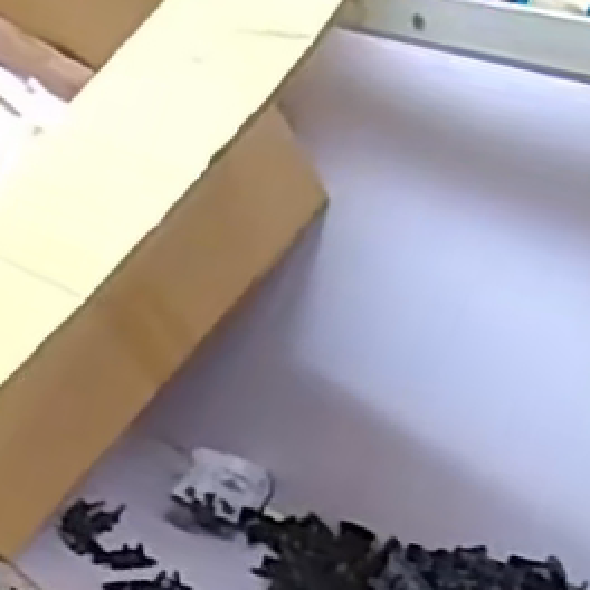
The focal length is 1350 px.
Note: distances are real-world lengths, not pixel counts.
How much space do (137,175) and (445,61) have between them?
1.050 ft

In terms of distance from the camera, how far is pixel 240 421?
1.07 metres

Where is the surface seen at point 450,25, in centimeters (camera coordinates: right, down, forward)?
(10.0, -17.3, 92.0)

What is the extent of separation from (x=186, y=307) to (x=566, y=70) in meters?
0.29

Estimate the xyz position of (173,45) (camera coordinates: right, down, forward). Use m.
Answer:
(-0.071, -0.142, 0.797)

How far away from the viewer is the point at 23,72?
1148mm

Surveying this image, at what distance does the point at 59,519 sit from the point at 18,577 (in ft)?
0.30

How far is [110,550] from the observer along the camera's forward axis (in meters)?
0.93

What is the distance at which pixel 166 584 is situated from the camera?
89.4cm

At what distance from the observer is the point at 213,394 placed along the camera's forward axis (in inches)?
42.53

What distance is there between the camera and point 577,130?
0.92 meters

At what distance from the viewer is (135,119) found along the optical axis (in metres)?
0.76

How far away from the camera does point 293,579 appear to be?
2.939 ft

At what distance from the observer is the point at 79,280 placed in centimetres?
67.5

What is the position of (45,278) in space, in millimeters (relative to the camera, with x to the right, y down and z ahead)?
(-127, -9, 685)
